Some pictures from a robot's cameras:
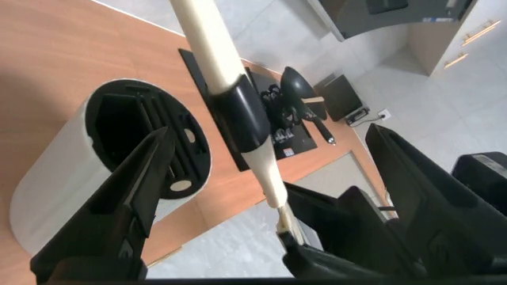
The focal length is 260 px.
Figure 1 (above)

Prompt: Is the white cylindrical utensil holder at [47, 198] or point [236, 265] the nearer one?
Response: white cylindrical utensil holder at [47, 198]

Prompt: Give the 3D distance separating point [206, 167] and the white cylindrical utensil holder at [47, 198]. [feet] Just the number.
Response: 0.5

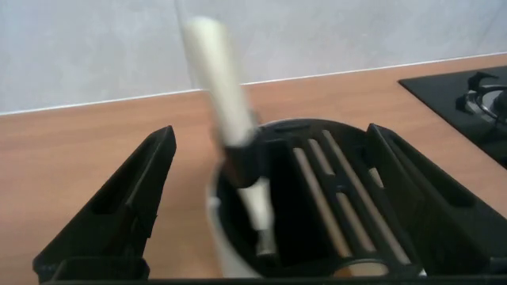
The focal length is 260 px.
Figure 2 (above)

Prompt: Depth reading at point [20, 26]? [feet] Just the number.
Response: 1.7

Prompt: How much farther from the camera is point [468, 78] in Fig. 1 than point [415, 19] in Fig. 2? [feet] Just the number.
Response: 3.1

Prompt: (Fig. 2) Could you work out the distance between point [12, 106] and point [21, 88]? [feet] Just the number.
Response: 0.2

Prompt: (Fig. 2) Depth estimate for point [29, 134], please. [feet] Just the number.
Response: 1.7

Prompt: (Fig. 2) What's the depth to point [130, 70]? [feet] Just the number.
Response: 2.0

